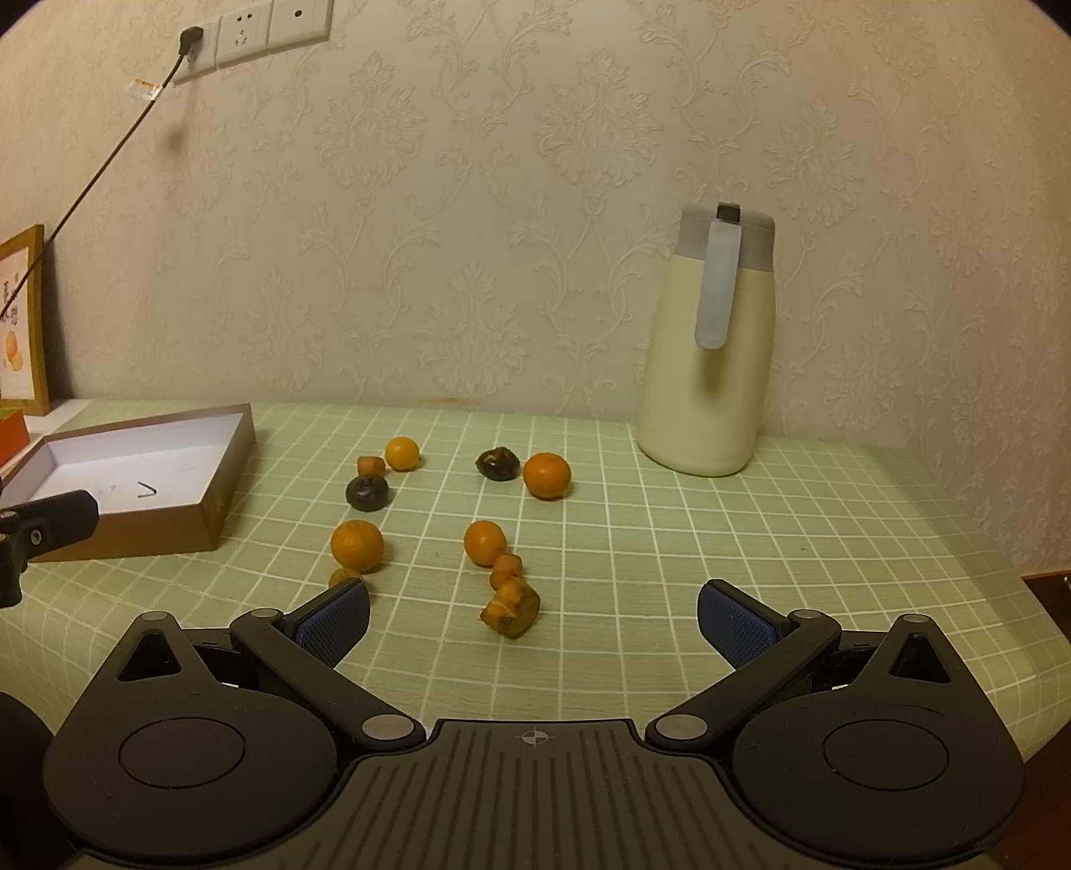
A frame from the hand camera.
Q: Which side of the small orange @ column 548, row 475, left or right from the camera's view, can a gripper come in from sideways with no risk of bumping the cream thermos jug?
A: left
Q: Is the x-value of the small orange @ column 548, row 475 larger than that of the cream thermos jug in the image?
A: no
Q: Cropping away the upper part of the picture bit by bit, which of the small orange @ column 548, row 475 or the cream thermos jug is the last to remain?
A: the small orange
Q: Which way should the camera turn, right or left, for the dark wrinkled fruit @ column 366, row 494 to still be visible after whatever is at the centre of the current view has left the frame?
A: left
